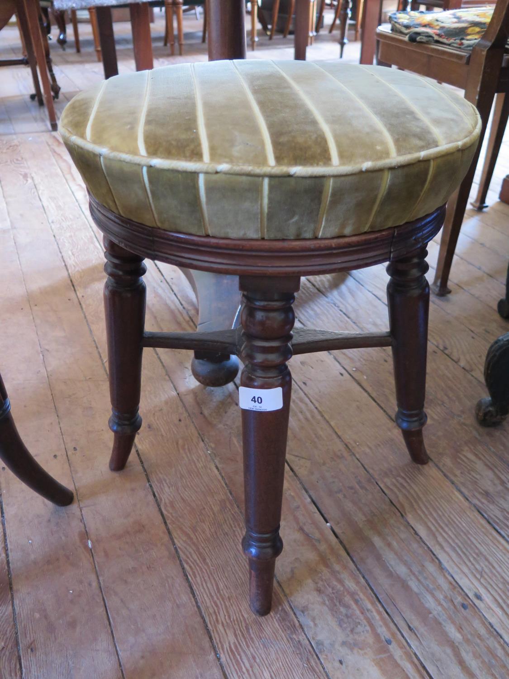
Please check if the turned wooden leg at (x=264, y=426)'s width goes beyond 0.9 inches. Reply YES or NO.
YES
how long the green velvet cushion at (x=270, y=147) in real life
approx. 13.8 inches
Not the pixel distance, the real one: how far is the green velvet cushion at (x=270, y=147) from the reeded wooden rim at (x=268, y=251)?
approx. 3.4 inches
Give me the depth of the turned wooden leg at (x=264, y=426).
approx. 35.3 inches
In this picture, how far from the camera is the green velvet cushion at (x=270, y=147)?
approx. 29.5 inches
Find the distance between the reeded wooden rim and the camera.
approx. 30.8 inches
